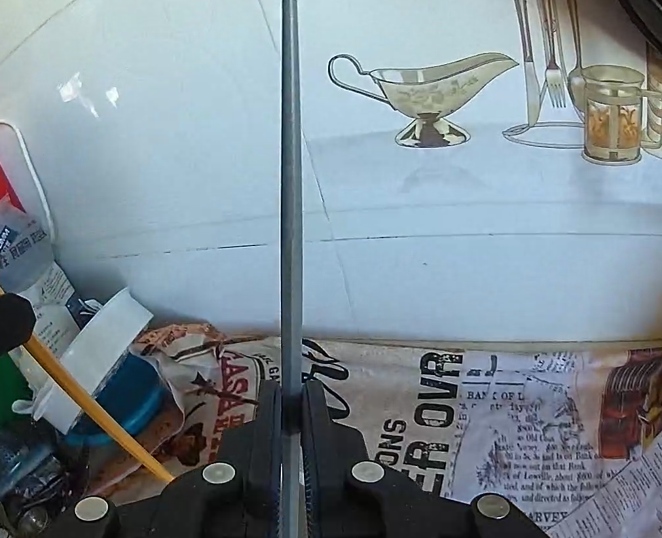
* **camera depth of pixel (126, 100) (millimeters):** 318
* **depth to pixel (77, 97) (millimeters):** 323
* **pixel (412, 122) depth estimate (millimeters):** 283
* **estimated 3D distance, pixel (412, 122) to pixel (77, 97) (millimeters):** 321
